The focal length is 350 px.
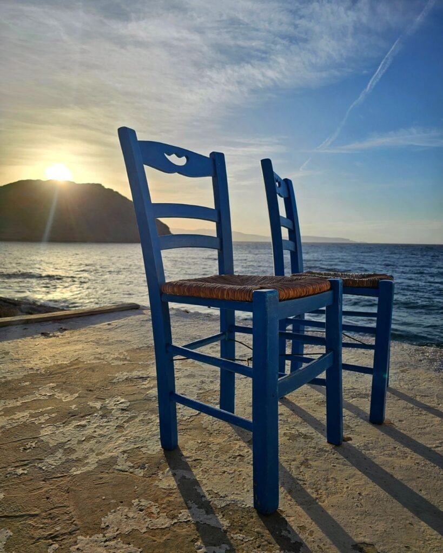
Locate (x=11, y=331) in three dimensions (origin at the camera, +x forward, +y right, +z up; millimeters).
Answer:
(2938, -1746, -460)

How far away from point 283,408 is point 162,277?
0.91 meters

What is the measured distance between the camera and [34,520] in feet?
3.18

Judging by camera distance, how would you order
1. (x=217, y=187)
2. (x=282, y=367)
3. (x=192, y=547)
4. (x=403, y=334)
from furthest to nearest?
1. (x=403, y=334)
2. (x=282, y=367)
3. (x=217, y=187)
4. (x=192, y=547)

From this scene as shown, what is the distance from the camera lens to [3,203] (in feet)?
220

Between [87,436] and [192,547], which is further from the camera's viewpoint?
[87,436]

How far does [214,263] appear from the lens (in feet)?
97.0

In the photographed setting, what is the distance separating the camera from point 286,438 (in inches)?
55.7

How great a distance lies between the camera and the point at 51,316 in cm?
335

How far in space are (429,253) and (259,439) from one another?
49.3 m

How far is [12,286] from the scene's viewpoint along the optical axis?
1320 centimetres

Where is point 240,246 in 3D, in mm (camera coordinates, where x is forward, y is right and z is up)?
(78250, 4305, 6637)

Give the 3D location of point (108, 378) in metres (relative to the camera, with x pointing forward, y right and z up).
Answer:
(2.00, -0.64, -0.58)

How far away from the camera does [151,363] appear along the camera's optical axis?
225 centimetres

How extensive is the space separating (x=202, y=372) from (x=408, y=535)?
136cm

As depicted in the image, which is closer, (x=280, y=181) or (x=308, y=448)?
(x=308, y=448)

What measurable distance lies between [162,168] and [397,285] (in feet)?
54.1

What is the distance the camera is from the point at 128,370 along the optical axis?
2131 millimetres

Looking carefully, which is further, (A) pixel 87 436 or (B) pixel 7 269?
(B) pixel 7 269

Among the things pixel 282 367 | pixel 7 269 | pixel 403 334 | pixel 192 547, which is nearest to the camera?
pixel 192 547

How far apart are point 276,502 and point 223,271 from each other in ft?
3.13

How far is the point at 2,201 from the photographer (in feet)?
221

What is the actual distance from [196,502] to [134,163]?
111 cm
